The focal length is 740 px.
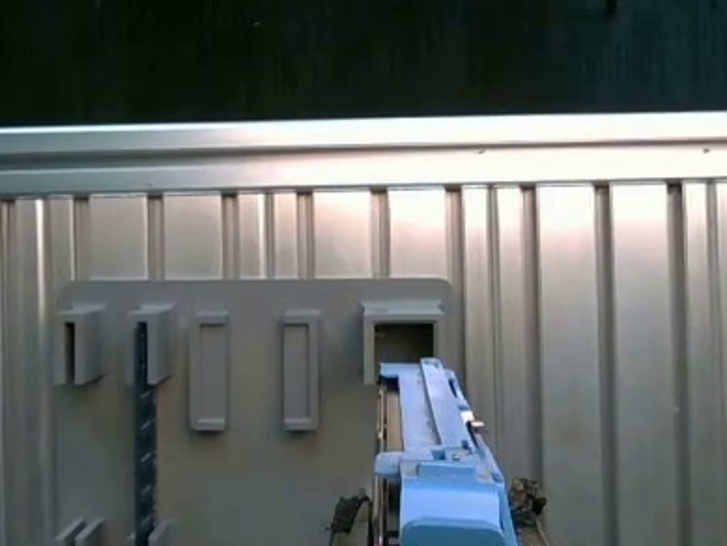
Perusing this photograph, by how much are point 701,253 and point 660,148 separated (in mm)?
60

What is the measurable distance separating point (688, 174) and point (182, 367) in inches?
11.28

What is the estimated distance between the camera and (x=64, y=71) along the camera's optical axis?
46.67 inches

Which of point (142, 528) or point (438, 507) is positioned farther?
point (142, 528)

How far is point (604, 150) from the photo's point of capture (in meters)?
0.389

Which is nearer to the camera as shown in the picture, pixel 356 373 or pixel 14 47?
pixel 356 373

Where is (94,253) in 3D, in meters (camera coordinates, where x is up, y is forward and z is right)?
(0.011, 0.395, -0.142)

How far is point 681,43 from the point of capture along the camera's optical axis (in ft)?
3.787

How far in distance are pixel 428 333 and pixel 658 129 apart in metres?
0.166

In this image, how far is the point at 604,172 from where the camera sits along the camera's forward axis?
390 mm

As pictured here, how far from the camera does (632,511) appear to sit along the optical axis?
1.305 ft

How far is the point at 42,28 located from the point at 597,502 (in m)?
1.141

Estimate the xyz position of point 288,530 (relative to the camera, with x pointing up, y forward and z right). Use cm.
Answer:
(-13.2, 39.3, -3.8)

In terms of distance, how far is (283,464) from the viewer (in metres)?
0.390

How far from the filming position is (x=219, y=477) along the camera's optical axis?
1.285 feet

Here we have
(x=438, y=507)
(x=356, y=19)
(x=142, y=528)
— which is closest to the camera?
(x=438, y=507)

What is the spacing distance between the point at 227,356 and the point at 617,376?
8.10 inches

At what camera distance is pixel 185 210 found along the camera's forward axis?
39.3cm

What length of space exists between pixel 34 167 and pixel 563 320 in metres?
0.293

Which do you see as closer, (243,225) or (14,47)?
(243,225)

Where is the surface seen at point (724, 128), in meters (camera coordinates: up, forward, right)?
(0.078, 0.385, 0.194)

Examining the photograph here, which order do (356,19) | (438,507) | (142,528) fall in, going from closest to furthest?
(438,507) < (142,528) < (356,19)

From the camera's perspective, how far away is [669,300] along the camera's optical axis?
39.2cm
